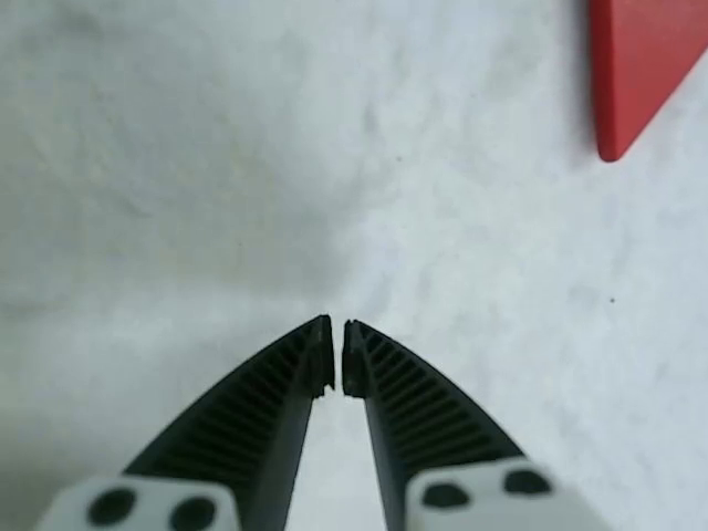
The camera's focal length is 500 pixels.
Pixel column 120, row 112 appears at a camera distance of 0.128 m.
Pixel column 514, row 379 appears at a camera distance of 0.152 m.
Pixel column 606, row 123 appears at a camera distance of 0.123 m.
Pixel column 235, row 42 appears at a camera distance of 0.123 m.
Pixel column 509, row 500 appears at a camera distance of 0.072 m.
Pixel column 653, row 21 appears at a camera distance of 0.114 m.
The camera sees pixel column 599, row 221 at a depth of 0.138 m.
